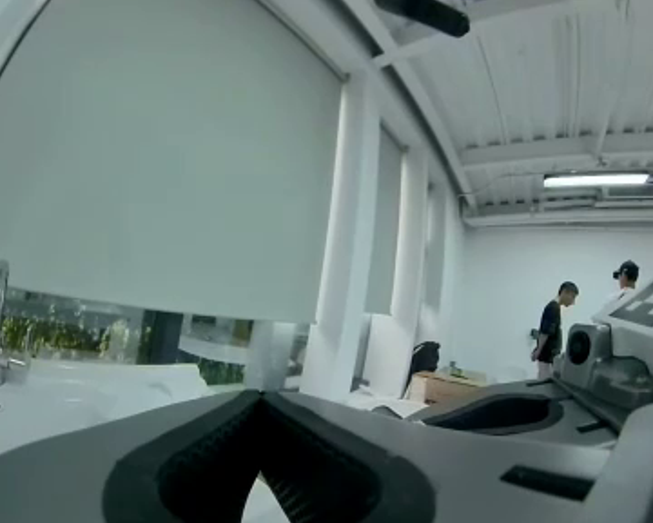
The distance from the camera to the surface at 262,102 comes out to 1.119 m.
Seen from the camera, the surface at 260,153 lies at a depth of 1.117 m.
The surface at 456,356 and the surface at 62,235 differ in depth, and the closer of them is the surface at 62,235.
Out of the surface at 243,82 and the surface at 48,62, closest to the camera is the surface at 48,62.
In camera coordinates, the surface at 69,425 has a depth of 0.335 m.
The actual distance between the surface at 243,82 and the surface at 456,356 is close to 4.043 m.
